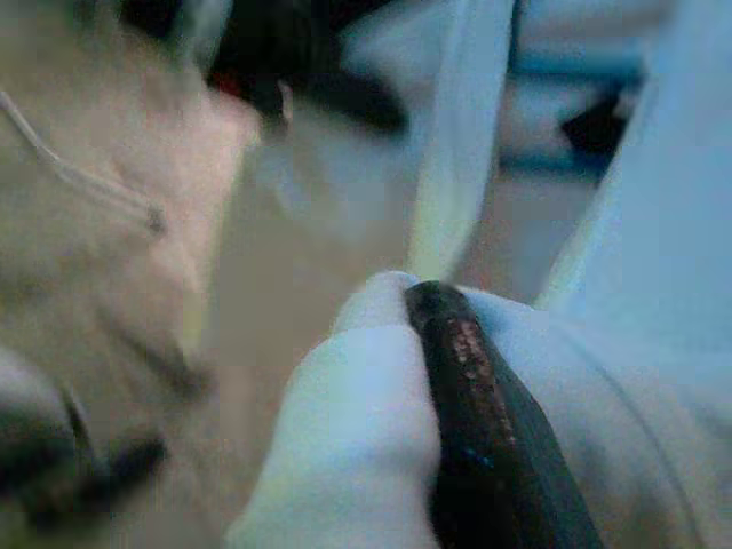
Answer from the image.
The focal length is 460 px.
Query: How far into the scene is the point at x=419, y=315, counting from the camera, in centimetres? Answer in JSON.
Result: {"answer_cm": 7.8}
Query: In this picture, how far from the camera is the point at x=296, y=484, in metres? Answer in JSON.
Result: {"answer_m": 0.061}
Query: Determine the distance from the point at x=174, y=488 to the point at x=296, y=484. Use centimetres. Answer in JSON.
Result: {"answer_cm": 71.8}
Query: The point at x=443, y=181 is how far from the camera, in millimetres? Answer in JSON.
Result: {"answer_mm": 229}
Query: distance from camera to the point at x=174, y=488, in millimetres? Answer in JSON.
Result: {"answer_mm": 661}
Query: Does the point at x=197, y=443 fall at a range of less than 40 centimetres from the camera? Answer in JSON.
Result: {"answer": false}
